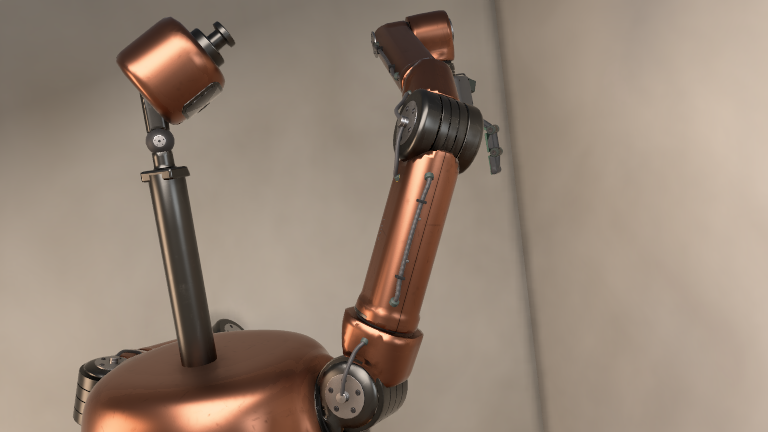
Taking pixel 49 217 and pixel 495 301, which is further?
pixel 495 301

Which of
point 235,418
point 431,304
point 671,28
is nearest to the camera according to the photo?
point 235,418

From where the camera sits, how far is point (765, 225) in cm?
126.4

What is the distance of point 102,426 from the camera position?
96.2 cm

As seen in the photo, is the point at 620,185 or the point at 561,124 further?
the point at 561,124

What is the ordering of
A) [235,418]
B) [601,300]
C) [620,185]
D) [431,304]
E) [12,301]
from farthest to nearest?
[431,304] > [601,300] > [620,185] > [12,301] > [235,418]

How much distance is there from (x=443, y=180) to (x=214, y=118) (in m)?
0.81

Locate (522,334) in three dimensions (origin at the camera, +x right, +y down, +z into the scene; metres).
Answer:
(0.381, 0.326, 1.987)

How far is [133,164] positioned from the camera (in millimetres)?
1543

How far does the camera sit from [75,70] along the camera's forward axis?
148.4 centimetres

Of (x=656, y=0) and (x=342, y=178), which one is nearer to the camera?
(x=656, y=0)

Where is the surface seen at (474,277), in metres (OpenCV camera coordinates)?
(0.240, 0.163, 1.911)

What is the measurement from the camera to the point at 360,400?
0.97m

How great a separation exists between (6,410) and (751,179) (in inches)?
59.34

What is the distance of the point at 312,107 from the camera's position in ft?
5.57

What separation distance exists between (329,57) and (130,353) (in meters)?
0.81

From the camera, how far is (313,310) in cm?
173.3

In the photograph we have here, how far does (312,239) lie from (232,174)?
245mm

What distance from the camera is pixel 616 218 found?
5.272 ft

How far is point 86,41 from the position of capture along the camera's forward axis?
1489 millimetres

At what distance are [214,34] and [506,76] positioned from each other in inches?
41.90

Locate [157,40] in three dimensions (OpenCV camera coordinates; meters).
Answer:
(-0.297, -0.230, 0.946)

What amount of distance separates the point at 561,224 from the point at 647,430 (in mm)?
515
